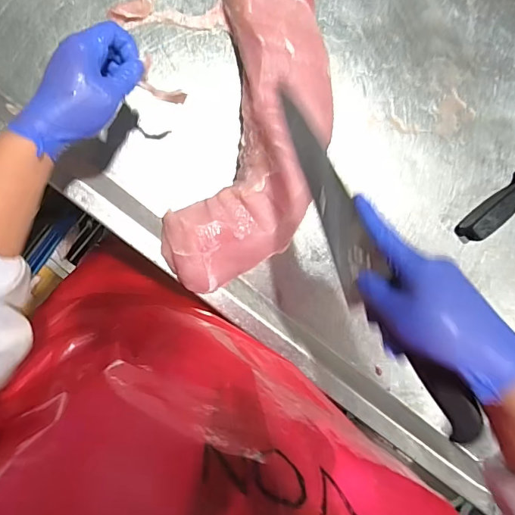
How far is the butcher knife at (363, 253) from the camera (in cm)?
38.5
